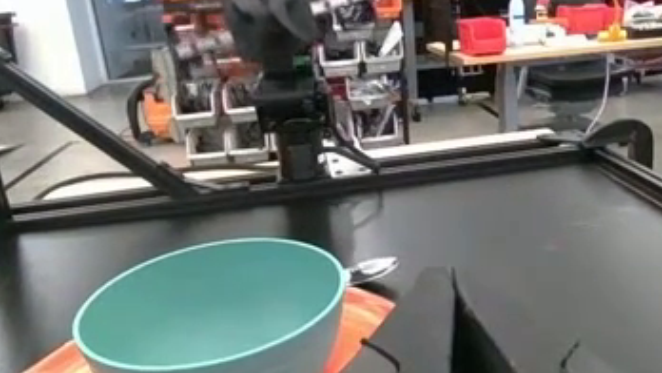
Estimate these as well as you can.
What's the approach distance from the fingertips to the spoon? -> The axial distance from the jaws to the spoon is 14.0 in.
What's the planar correction from the current tool axis to the bowl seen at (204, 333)? -> The lateral and vertical move bringing the gripper in line with the bowl is 5.1 in to the left and 6.7 in down.
how far till the fingertips are even with the bowl -> Along where the gripper points, the separation between its tips and the bowl is 9.5 in.
How much lateral travel brings the tool tip in line with the spoon? -> Taken left-right from the claw, the spoon is located 0.8 in to the left.
